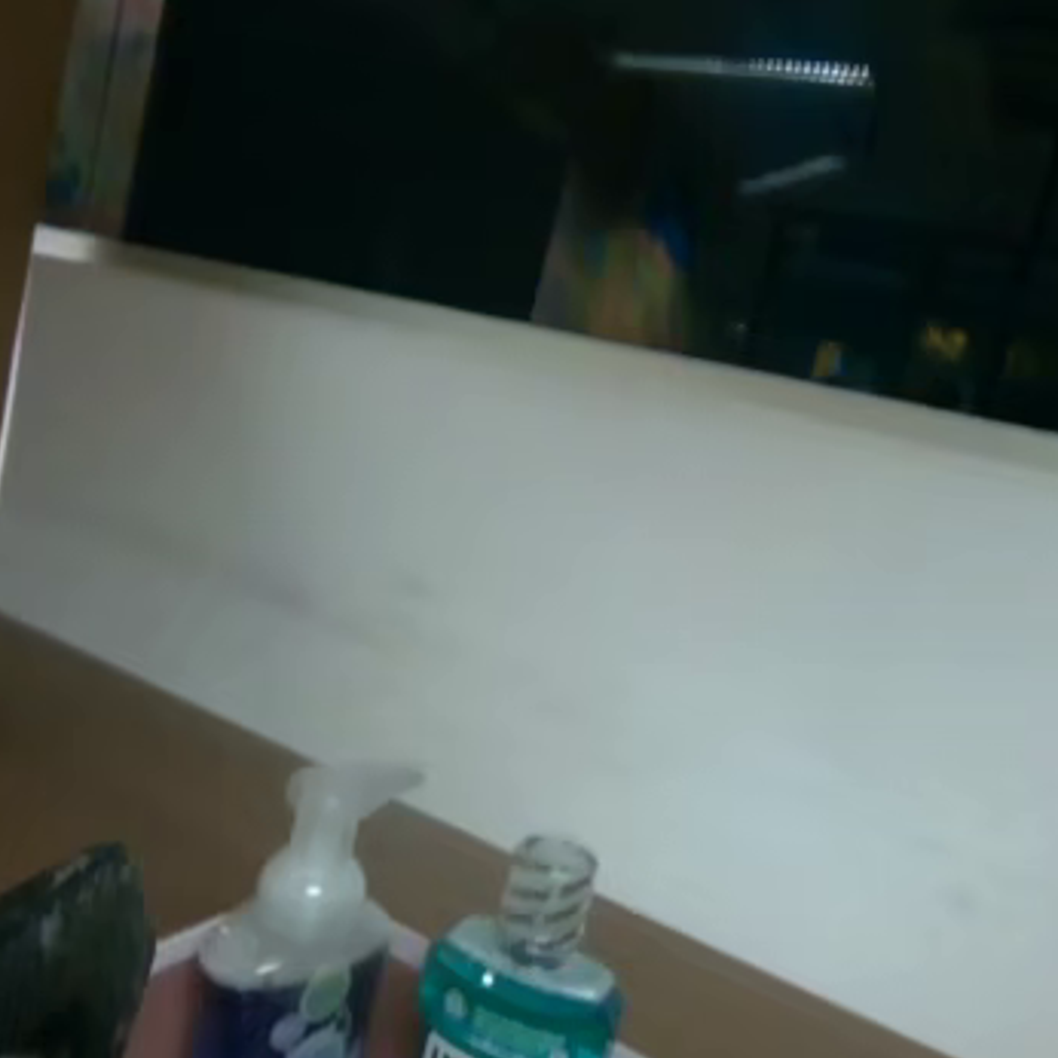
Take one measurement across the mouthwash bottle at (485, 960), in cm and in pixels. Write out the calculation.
True size ≈ 6.0 cm
Opposite edges: (429, 960), (591, 960)
Size in the image = 591 − 429 = 162 px
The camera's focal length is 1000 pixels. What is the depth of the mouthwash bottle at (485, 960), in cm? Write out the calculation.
Distance from the camera = focal length × true size / size in the image = 1000 × 6.0 / 162 = 37.0 cm
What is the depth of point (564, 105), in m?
0.93
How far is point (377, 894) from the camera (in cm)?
64.2
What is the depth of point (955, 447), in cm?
61.4
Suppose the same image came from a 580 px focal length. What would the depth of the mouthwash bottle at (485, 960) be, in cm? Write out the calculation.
Distance from the camera = focal length × true size / size in the image = 580 × 6.0 / 162 = 21.5 cm
